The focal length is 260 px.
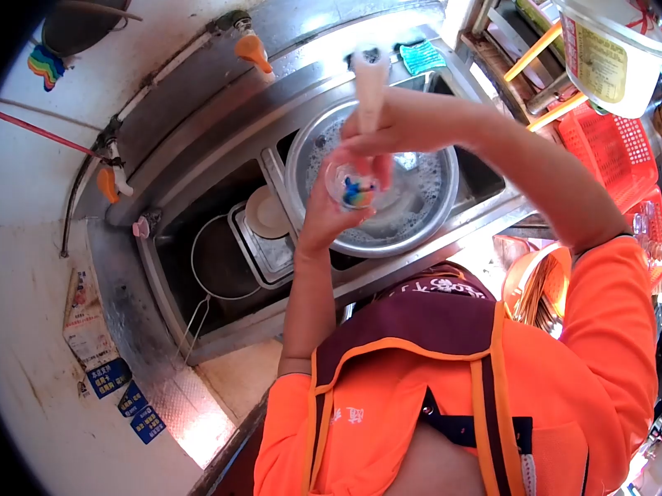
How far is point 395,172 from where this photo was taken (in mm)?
520

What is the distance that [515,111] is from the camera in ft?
1.505

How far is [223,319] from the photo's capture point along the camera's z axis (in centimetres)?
80.6

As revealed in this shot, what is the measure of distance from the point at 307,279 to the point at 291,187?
9.14 inches

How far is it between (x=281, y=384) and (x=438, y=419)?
0.212 meters

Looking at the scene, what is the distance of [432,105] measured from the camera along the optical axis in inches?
6.09

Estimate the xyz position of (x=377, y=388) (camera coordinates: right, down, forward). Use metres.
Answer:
(0.041, 0.131, 0.209)

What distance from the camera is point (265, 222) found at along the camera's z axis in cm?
67.4

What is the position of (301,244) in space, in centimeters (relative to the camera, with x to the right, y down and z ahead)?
(-4.1, -0.5, 35.2)

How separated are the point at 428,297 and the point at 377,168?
154mm

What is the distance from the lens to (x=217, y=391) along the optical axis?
649 mm

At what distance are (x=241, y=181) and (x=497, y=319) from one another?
68.7cm

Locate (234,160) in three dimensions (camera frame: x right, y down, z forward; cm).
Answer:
(-22.5, -20.2, 53.3)

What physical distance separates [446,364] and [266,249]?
579mm

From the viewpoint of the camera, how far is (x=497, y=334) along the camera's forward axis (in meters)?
0.176

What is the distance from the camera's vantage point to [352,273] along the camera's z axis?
501mm

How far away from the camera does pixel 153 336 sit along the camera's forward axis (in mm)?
556
